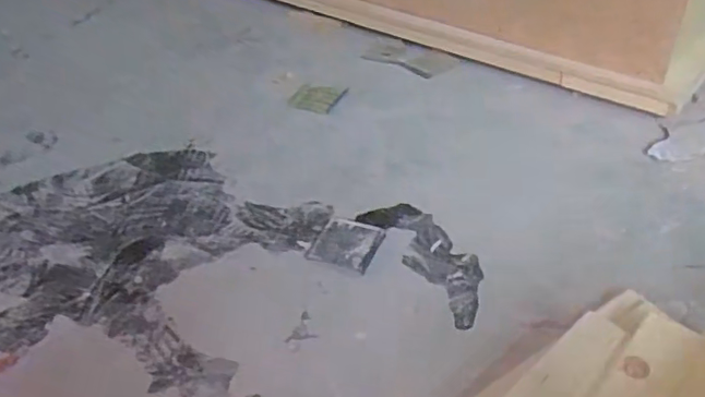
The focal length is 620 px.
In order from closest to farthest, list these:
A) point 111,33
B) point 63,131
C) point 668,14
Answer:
point 668,14, point 63,131, point 111,33

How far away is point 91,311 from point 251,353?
1.039 ft

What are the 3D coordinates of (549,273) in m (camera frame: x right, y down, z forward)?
(0.340, 0.129, 1.077)

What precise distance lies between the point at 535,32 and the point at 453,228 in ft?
1.971

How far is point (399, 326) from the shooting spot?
1.028 meters

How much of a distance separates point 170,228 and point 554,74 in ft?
3.020

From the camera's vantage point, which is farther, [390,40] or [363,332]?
[390,40]

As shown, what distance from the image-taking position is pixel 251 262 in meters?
1.124

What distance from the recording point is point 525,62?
1.495m

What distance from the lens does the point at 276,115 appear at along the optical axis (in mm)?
1503

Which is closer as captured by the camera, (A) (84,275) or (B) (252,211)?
(A) (84,275)

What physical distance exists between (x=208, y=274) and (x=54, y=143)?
2.079 ft

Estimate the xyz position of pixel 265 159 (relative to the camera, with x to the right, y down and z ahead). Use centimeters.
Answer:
(-19.2, -8.6, 138.6)

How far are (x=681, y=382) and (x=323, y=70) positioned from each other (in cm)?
115.7

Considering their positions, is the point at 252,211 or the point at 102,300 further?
the point at 252,211

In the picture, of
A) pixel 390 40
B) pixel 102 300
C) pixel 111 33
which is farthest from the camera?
pixel 111 33

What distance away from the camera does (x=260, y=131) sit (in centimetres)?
145.7

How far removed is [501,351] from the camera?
3.247 ft

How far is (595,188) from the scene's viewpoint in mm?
1217

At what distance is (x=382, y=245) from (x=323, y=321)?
193mm

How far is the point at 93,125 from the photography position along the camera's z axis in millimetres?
1553

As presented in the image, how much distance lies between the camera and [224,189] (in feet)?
4.339

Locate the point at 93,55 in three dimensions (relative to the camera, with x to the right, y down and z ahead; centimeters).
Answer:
(-76.6, -42.4, 184.7)
